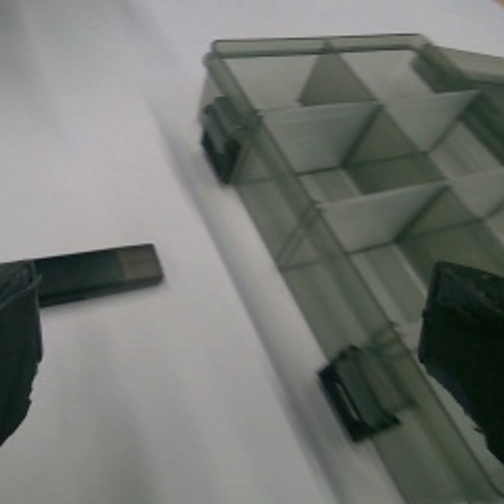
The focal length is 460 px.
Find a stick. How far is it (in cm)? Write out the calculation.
Pixel: (87, 274)
Opposite edges: (95, 250), (102, 296)
Size in the image = sqrt((102 - 95)^2 + (296 - 250)^2) = 47 px
True size: about 1.8 cm
Depth = focal length * true size / size in the image = 460 * 1.8 / 47 = 17.6 cm
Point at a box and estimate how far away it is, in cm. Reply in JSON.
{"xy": [376, 200], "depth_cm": 17.0}
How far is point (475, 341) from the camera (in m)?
0.079
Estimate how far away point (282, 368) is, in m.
0.168
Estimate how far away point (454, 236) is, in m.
0.180
